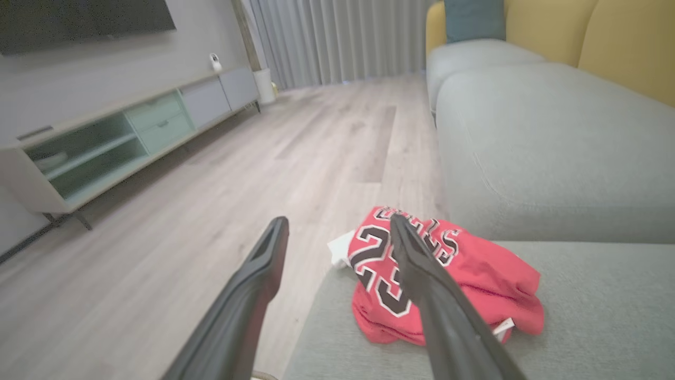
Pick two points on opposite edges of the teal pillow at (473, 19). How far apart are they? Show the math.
Real size ≈ 43.8 cm
Edge pixels: (446, 21), (503, 18)
Size in the image = √((503 - 446)² + (21 - 18)²) = 57 px
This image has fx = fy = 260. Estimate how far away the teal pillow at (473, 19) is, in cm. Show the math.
Distance from the camera = focal length · real size / size in the image = 260 · 43.8 / 57 = 199.8 cm
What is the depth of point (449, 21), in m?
2.091
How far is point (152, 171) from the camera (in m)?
1.923
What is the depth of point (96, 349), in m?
0.732
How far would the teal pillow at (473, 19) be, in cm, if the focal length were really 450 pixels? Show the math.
Distance from the camera = focal length · real size / size in the image = 450 · 43.8 / 57 = 345.8 cm
